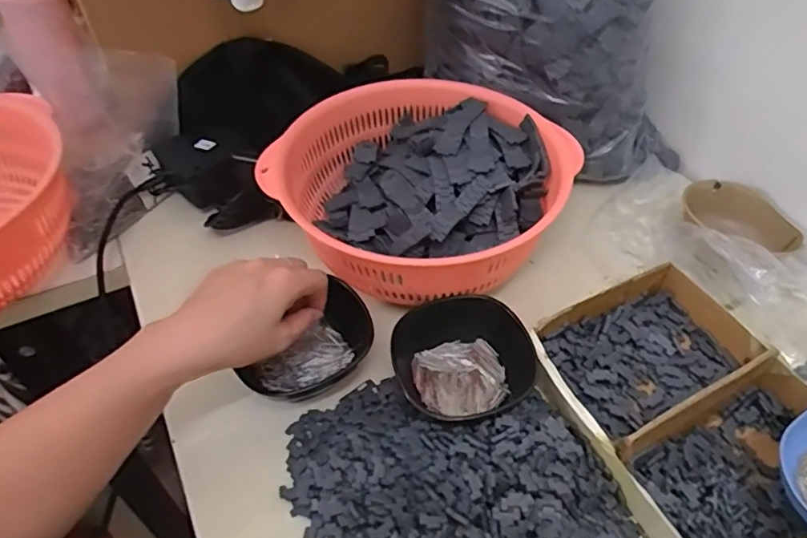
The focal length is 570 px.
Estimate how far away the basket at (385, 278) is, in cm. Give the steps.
Endpoints: (254, 168), (582, 168)
True span ≈ 31.8 cm
Apparent span = 582 - 254 = 328 px
Depth = focal length * true span / apparent span = 570 * 31.8 / 328 = 55.3 cm
